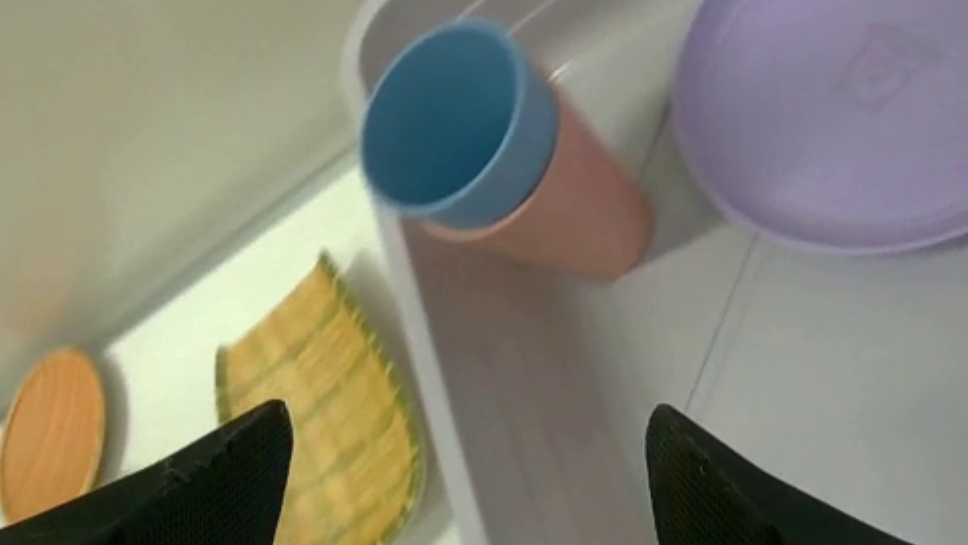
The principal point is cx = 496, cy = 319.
Measured from the gripper fingertips, where does the blue cup sit? Use centimeters and the camera axes x right, y down, z forward, and give x, y, z.
(-1.2, -10.6, 22.5)
